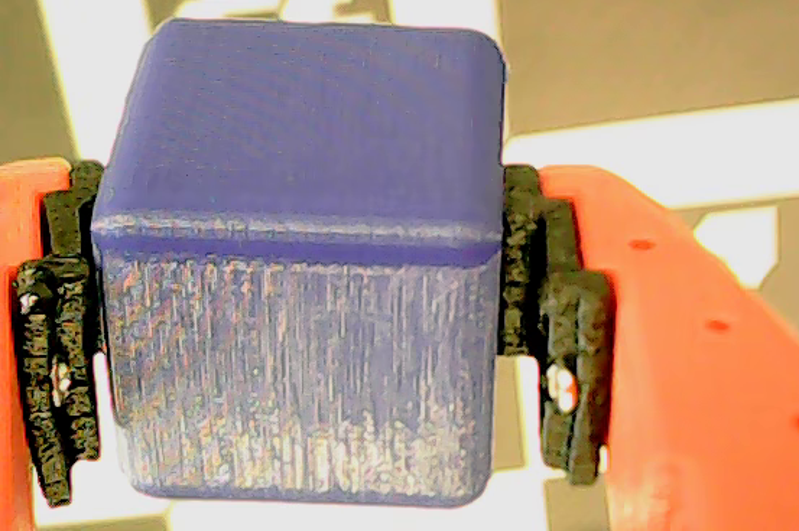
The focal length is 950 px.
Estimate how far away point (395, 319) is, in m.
0.11
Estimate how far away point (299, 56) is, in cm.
12.2
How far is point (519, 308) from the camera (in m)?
0.12
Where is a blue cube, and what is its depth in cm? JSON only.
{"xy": [296, 214], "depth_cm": 10.5}
